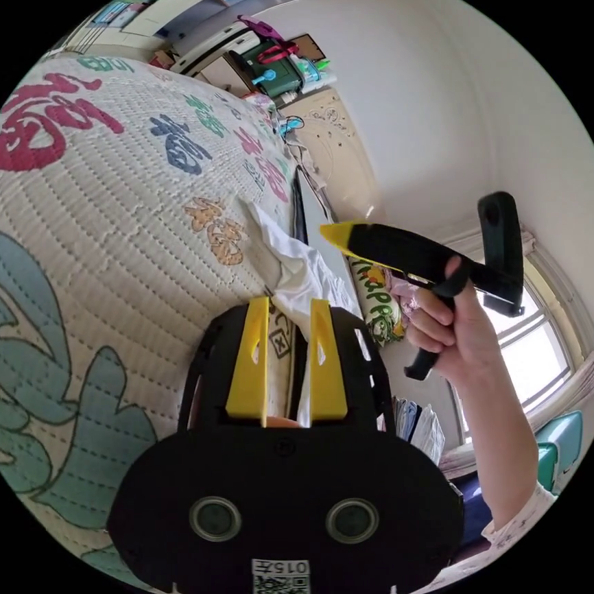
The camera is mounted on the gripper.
Query: Which has more distance from the camera: the surface at (145, 388) or the surface at (389, 358)? Return JSON.
Result: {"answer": "surface at (389, 358)"}
Query: Along the viewing direction, how far away is the surface at (427, 321)? Answer in metres. Return JSON.
Result: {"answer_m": 0.151}
Query: What's the length of the vector from the surface at (145, 388) to the surface at (383, 164)? Answer in metres. Return JSON.
Result: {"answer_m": 2.215}
Query: what is distance of the surface at (170, 167) to the camera
Answer in metres. Return JSON.
Result: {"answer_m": 0.113}
Query: What's the depth to the surface at (419, 153)? Answer in metres. Return JSON.
Result: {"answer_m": 1.416}
Query: Let me know the depth of the surface at (383, 164). Answer in metres. Return JSON.
Result: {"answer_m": 1.547}
